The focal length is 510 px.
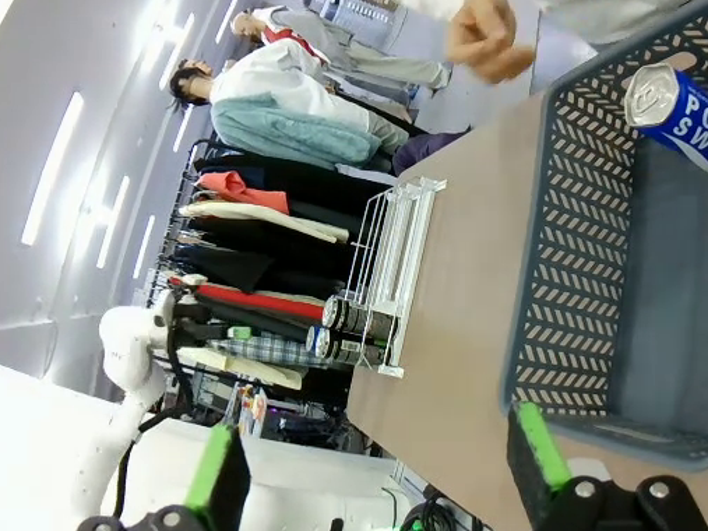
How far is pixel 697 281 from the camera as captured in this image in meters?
0.376

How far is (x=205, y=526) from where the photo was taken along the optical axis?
0.351 ft

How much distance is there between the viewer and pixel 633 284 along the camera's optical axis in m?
0.455

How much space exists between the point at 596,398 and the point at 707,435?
126 millimetres

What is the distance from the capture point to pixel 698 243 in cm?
38.2

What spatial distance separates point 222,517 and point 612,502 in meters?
0.095

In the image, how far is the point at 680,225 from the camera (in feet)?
1.354

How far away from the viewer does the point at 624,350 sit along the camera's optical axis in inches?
17.47

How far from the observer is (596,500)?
0.095m

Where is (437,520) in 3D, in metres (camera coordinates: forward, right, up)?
(0.767, 0.135, -0.424)

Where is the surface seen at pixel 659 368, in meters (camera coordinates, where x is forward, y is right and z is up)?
(0.401, 0.278, -0.095)

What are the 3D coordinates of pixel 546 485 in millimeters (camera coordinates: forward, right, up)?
(108, 46, -53)

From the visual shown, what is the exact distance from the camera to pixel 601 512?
0.308 feet

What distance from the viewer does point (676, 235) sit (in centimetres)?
41.6

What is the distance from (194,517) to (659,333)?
444 millimetres
